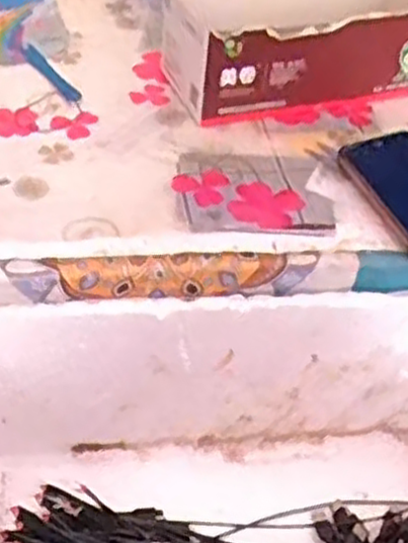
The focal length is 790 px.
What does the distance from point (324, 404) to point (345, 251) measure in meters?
0.169

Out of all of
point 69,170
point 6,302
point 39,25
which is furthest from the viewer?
point 39,25

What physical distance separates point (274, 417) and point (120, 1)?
0.525 m

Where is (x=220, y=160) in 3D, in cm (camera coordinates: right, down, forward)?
(1.4, -10.0, 73.9)

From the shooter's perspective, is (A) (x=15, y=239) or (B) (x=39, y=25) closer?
(A) (x=15, y=239)

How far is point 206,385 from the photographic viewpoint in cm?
72.1

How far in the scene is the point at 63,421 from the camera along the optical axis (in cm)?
72.9

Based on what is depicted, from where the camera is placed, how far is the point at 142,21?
92.6 cm

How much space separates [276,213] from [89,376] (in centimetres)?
21.5

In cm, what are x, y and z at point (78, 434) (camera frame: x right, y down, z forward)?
(-12.1, 15.7, 74.6)

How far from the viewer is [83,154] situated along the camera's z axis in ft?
2.439

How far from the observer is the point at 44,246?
643 millimetres

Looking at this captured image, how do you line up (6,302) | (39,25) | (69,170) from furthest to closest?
(39,25), (69,170), (6,302)

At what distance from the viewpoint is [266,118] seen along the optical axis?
2.574 ft

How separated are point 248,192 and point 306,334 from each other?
0.135m

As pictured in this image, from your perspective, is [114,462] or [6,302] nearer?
[6,302]

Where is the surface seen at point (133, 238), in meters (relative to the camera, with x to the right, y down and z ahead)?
(-0.059, -0.028, 0.663)

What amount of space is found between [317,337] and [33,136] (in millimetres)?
326

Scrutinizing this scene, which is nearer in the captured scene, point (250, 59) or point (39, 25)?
point (250, 59)

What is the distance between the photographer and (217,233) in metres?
0.669

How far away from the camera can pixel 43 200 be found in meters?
0.688

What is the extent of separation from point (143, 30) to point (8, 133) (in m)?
0.232

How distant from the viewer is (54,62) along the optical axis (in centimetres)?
85.0
